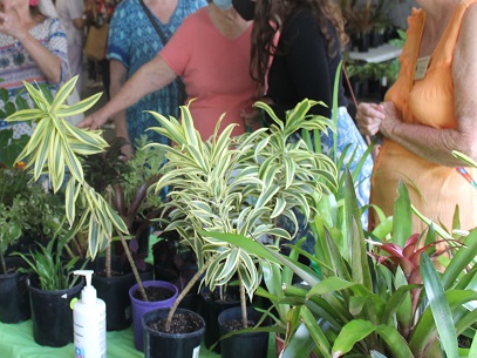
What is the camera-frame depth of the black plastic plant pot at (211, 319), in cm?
146.1
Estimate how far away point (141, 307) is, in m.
1.493
